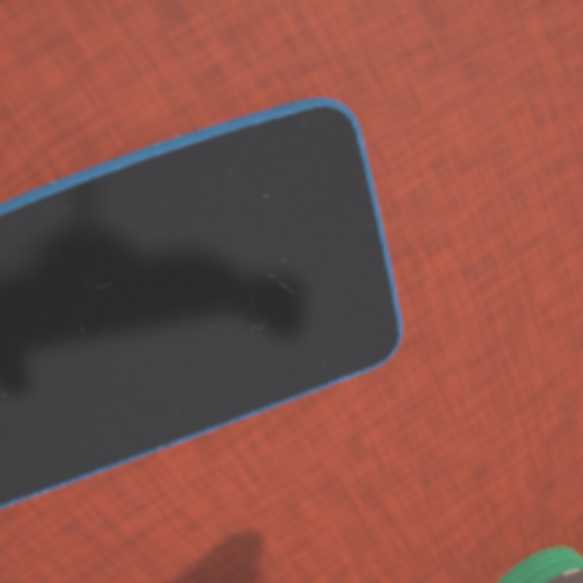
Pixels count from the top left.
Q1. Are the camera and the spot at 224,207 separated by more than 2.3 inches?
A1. Yes.

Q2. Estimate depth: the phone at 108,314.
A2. In camera coordinates, the phone at 108,314 has a depth of 5.2 inches.

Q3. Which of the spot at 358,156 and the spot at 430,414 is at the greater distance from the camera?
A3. For the spot at 358,156 versus the spot at 430,414, the deeper object is the spot at 430,414.

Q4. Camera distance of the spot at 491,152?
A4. The estimated depth of the spot at 491,152 from the camera is 6.2 inches.

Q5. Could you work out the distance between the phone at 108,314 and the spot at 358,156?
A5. Straight-line distance, the phone at 108,314 to the spot at 358,156: 2.7 inches.

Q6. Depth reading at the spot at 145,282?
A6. The spot at 145,282 has a depth from the camera of 5.2 inches.

